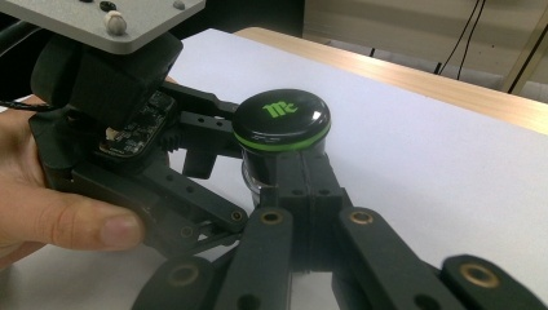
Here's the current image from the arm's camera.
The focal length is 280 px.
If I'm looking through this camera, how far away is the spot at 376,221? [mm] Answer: About 67 mm.
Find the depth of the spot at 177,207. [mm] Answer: I'd say 117 mm.
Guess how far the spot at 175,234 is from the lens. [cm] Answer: I'd estimate 11.2 cm.
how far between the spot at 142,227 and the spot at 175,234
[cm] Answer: I get 1.2 cm.
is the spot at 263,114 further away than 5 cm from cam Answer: Yes
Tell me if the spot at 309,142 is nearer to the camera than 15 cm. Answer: Yes
